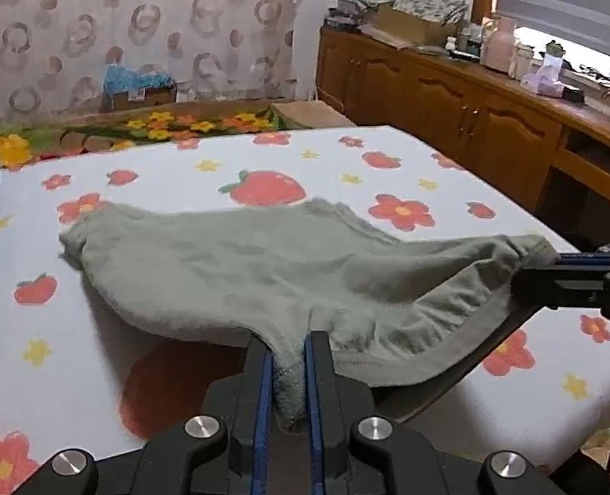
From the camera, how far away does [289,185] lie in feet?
1.378

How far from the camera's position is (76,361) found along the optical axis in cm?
21.7

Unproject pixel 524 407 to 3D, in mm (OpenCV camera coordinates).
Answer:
(132, 95, 224)

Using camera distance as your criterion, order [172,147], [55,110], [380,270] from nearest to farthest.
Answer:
[380,270]
[172,147]
[55,110]

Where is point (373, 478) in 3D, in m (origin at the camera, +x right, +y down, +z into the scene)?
(0.012, 0.041, 0.068)

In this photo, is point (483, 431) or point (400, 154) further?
point (400, 154)

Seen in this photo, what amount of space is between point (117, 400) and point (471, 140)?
5.071ft

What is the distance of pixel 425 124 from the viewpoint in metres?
1.672

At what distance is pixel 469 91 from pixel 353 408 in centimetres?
160.1

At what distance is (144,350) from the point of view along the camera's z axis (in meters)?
0.233

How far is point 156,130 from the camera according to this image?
1.203 meters

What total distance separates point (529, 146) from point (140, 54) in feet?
5.446

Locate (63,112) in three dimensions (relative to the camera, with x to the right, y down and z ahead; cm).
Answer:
(-110.2, -62.0, 170.1)

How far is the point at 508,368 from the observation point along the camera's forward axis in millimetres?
250

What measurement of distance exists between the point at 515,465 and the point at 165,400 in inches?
7.33

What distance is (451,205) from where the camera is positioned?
430 mm

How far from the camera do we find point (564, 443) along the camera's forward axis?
205 mm

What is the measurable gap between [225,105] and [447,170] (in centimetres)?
113.3

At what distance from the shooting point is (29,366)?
0.677 ft

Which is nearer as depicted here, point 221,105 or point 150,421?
point 150,421

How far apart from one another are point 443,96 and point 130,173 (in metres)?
1.438

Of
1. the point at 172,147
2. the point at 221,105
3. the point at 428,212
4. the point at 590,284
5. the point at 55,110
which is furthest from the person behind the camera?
the point at 55,110

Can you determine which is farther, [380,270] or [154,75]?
[154,75]
